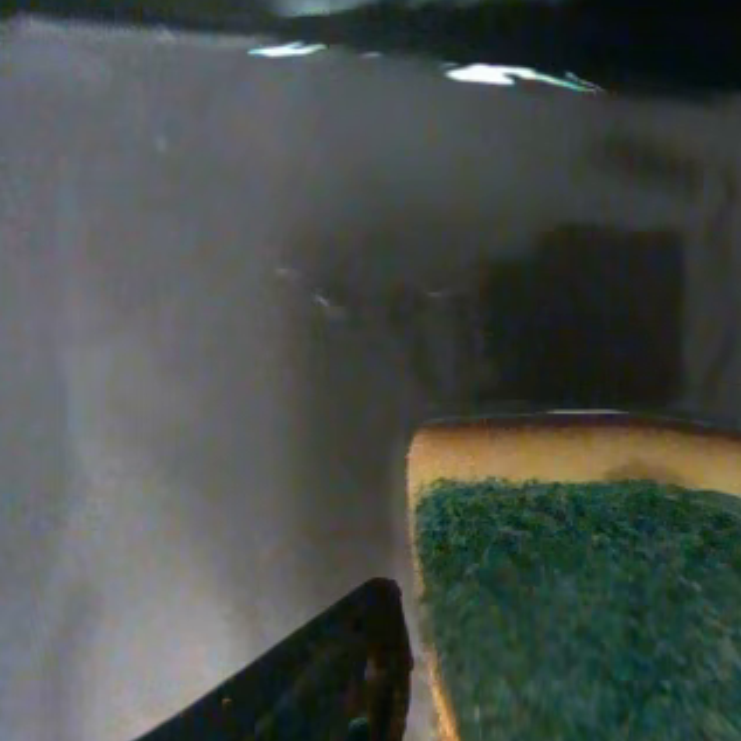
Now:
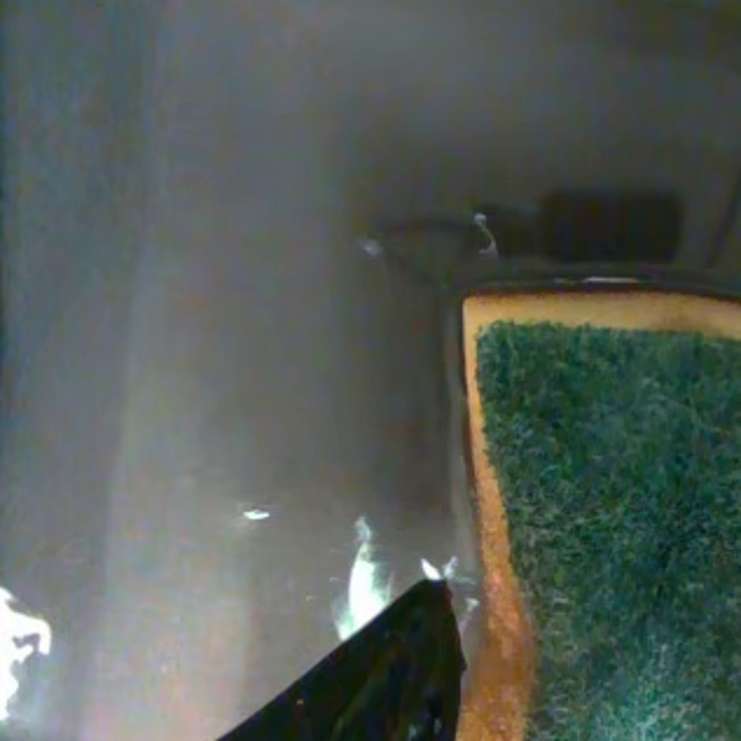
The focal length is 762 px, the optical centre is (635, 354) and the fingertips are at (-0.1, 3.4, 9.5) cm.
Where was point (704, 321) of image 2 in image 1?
[659, 468]
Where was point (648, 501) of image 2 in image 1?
[604, 661]
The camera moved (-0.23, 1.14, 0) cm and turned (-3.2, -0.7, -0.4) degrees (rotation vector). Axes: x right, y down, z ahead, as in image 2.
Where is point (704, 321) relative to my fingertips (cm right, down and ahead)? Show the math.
Match in image 1: (659, 468)
Lens distortion: small
Corrected for the turn = (659, 468) rotated by (3.2, 0.7, 0.4) degrees = (667, 425)
Shift in y = 425 - 321 = 104 px
Pixels from centre = 425 - 354 = 71 px
Depth = (focal length * move down - pixels from centre * move ahead) / shift = (762 * 1.14 - 71 * 0) / 104 = (868.68 - 0) / 104 = 868.68 / 104 = 8.4 cm
Right of the camera = (x - centre x) * depth / focal length = (704 - 635) * 8.4 / 762 = 0.8 cm
Down from the camera = (y - centre y) * depth / focal length = (321 - 354) * 8.4 / 762 = -0.4 cm
Offset = (right, down, depth) - fingertips = (0.8, -0.4, 8.4) - (-0.1, 3.4, 9.5) = (0.9, -3.8, -1.1) cm
Between the fingers? no
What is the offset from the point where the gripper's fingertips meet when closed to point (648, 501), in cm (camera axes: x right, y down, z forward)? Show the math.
Match in image 1: (604, 661)
Lens distortion: small
Corrected for the turn = (604, 661) rotated by (3.2, 0.7, 0.4) degrees = (612, 612)
Shift in y = 612 - 501 = 111 px
Pixels from centre = 612 - 354 = 258 px
Depth = (focal length * move down - pixels from centre * move ahead) / shift = (762 * 1.14 - 258 * 0) / 111 = (868.68 - 0) / 111 = 868.68 / 111 = 7.8 cm
Right of the camera = (x - centre x) * depth / focal length = (648 - 635) * 7.8 / 762 = 0.1 cm
Down from the camera = (y - centre y) * depth / focal length = (501 - 354) * 7.8 / 762 = 1.5 cm
Offset = (right, down, depth) - fingertips = (0.1, 1.5, 7.8) - (-0.1, 3.4, 9.5) = (0.2, -1.9, -1.7) cm
Between the fingers? no
